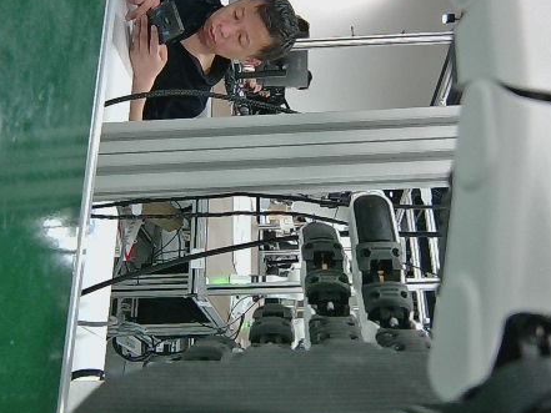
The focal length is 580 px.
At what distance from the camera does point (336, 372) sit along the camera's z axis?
0.09m

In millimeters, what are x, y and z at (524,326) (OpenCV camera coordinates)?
(28, 14, 66)

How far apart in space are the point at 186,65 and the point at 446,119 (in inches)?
49.25

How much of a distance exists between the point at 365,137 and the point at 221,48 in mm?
1124

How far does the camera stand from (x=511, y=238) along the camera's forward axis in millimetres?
67

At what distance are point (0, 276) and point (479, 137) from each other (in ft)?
0.64

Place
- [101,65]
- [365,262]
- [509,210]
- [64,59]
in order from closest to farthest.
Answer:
[509,210], [365,262], [64,59], [101,65]

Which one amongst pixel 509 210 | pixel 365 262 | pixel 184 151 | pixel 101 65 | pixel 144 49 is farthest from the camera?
pixel 144 49

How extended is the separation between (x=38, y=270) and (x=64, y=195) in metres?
0.05

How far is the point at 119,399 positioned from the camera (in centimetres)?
8.3

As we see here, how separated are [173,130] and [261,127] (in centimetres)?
6.6

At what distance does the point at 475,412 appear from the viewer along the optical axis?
0.07 meters

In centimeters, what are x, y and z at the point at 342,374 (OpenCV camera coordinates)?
(1.0, 2.6, 8.9)

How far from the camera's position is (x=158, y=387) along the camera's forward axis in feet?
0.28

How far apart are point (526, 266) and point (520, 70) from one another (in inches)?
0.95

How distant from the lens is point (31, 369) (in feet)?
0.78

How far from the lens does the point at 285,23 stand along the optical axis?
140.5cm

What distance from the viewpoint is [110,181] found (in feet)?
1.41

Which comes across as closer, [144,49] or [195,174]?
[195,174]

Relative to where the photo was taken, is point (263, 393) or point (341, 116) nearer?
point (263, 393)

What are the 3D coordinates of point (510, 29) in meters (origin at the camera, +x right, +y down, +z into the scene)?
(0.030, -0.022, 0.073)

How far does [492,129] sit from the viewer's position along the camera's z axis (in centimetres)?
7.1

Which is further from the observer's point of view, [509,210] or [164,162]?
[164,162]
